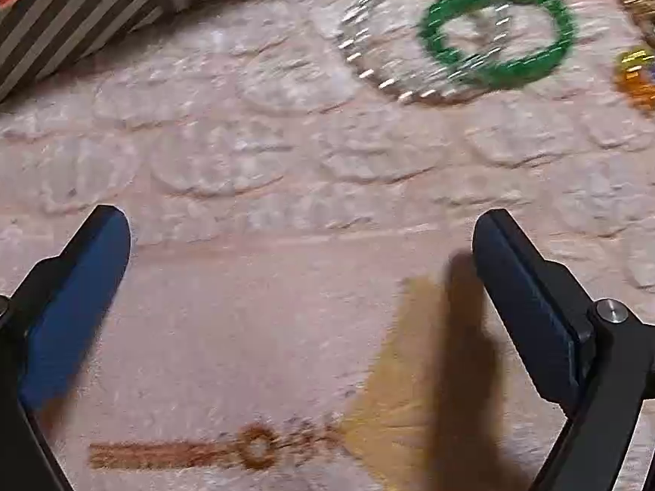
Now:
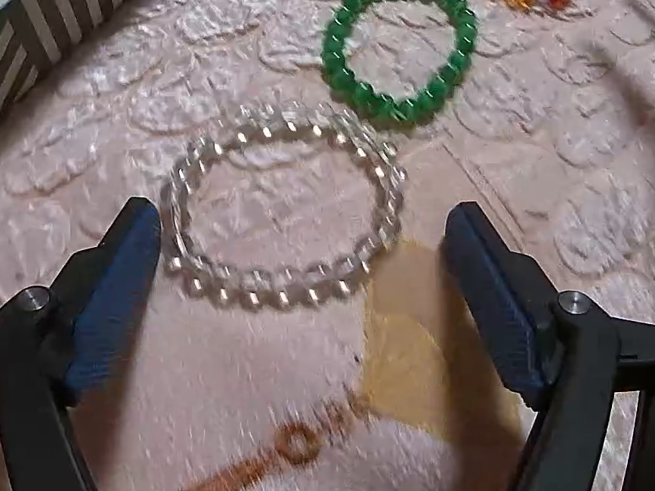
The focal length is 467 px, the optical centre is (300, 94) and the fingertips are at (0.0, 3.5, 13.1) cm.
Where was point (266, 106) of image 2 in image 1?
[367, 120]
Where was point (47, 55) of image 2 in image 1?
[173, 0]
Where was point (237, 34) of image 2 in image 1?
[363, 42]
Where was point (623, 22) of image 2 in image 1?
out of view
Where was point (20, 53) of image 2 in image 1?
out of view
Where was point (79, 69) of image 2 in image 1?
[201, 23]
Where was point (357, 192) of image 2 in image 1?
[421, 232]
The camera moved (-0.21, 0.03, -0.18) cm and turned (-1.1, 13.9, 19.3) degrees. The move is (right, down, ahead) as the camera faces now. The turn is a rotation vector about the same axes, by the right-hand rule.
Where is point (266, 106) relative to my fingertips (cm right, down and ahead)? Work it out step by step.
Same point in image 1: (367, 120)
Lens distortion: small
With the camera's turn undone = (367, 120) rotated by (1.1, -13.9, -19.3) degrees = (259, 106)
Shift in x = 259 − 266 = -7 px, too small to triangulate
Depth ≈ 14.4 cm
Right of the camera = (x − centre x) × depth / focal length = (266 − 300) × 14.4 / 467 = -1.0 cm
Down from the camera = (y − centre y) × depth / focal length = (106 − 94) × 14.4 / 467 = 0.4 cm
From the fingertips = (right, down, depth) − fingertips = (-1.0, 0.4, 14.4) − (0.0, 3.5, 13.1) = (-1.0, -3.1, 1.3) cm
Would the fingertips close on that exact spot? no
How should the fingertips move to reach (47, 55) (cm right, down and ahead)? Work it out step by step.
Same point in image 1: (173, 0)
Lens distortion: too large to triangulate
Depth ≈ 14.4 cm
Right of the camera ≈ -8.8 cm
Down from the camera ≈ -1.4 cm
From the fingertips = (right, down, depth) − fingertips = (-8.8, -1.4, 14.4) − (0.0, 3.5, 13.1) = (-8.8, -4.9, 1.3) cm
Would the fingertips close on that exact spot? no
